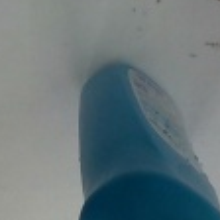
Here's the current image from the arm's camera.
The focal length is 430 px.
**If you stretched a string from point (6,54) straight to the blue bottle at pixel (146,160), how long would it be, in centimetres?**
16.5 centimetres

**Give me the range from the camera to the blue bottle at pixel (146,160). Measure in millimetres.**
160 millimetres

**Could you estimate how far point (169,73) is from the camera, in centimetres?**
29.9 centimetres

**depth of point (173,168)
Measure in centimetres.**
15.8 centimetres

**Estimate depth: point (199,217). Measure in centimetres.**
14.2 centimetres

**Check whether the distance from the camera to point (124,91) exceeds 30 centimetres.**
no

